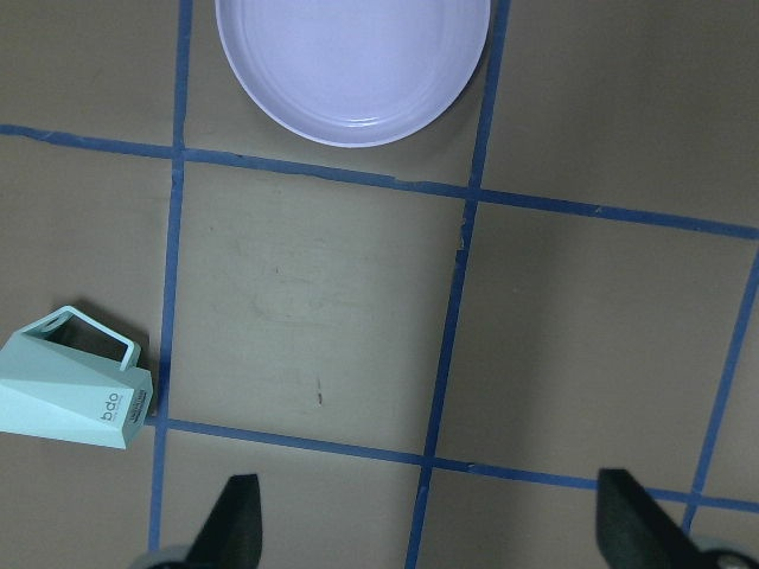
My fingers reach the plate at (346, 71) once I move 42 millimeters left, 192 millimeters up and 288 millimeters forward.
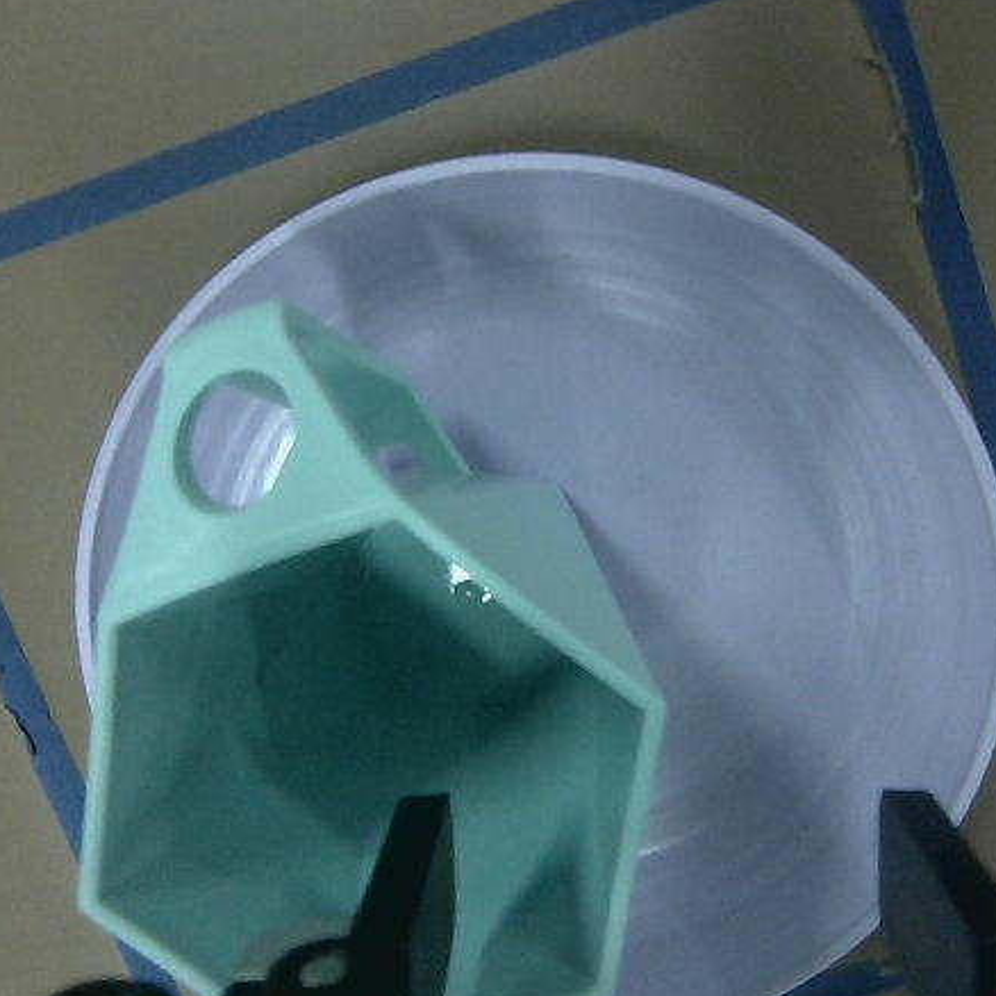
My fingers reach the plate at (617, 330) once I move 5 millimeters left, 79 millimeters up and 83 millimeters forward.
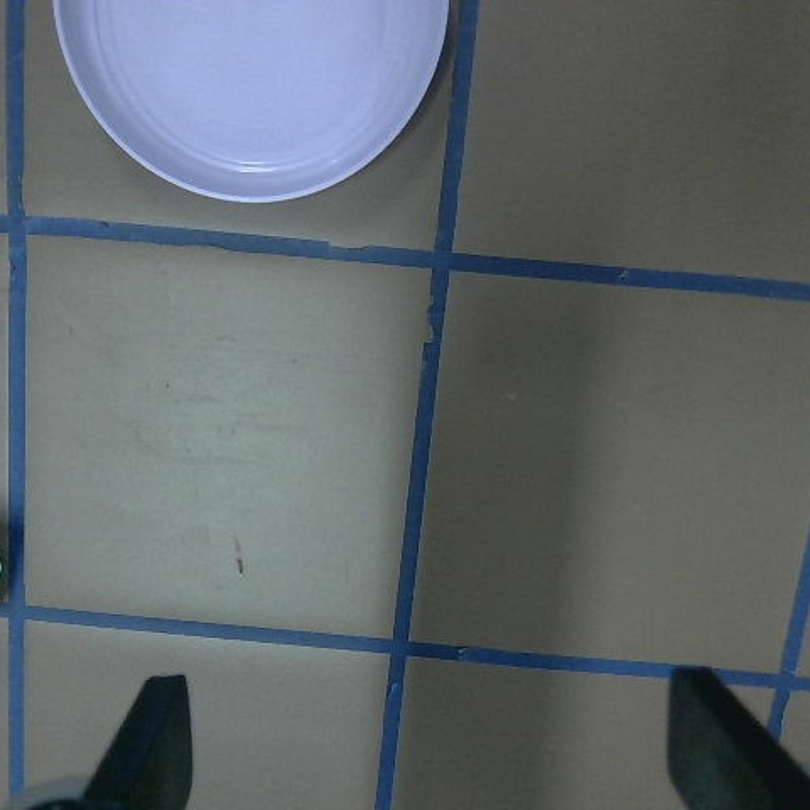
My fingers reach the plate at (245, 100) once I move 78 millimeters left, 192 millimeters up and 283 millimeters forward.
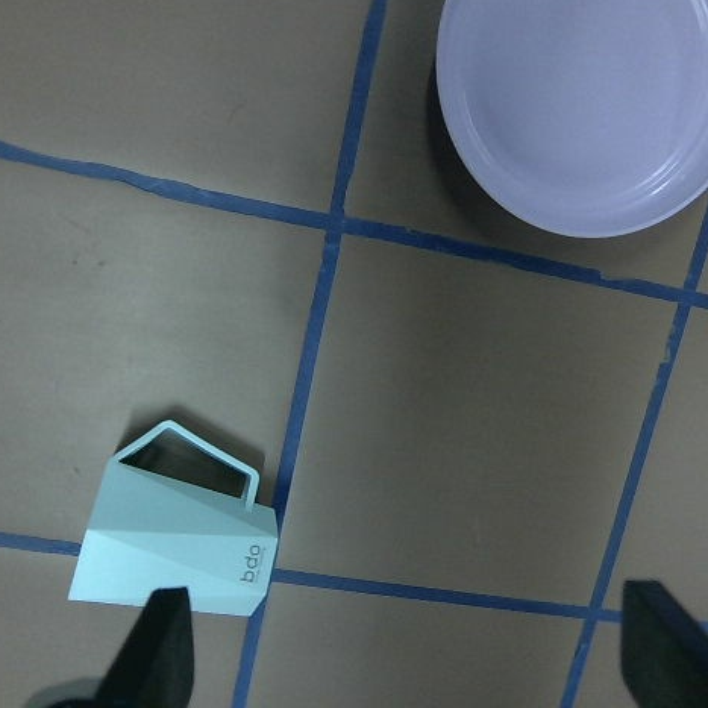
My fingers reach the plate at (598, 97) once I move 138 millimeters right, 178 millimeters up and 293 millimeters forward.
